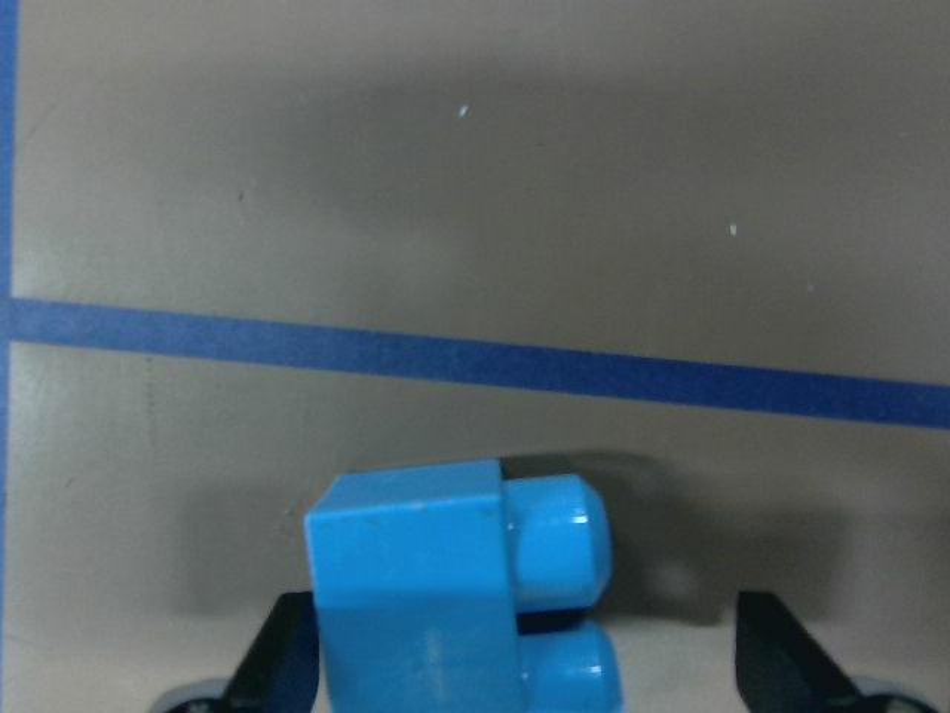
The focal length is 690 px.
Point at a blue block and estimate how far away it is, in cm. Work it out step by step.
Position in the image: (431, 557)
Opposite edges: (316, 602), (606, 582)
Size in the image = √((606 - 316)² + (602 - 582)²) = 291 px
True size ≈ 5.7 cm
Depth = focal length · true size / size in the image = 690 · 5.7 / 291 = 13.5 cm
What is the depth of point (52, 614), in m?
0.164
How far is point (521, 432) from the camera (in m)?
0.159
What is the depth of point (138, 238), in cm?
15.7
